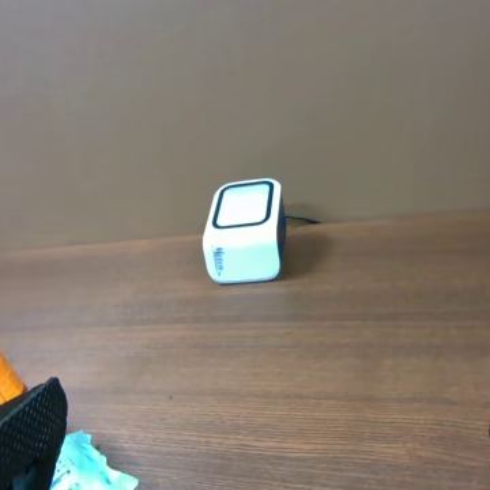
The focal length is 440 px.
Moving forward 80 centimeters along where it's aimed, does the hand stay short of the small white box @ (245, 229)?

no

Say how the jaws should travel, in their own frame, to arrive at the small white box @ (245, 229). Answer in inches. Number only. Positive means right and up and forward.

(-1.6, -4.9, 15.5)

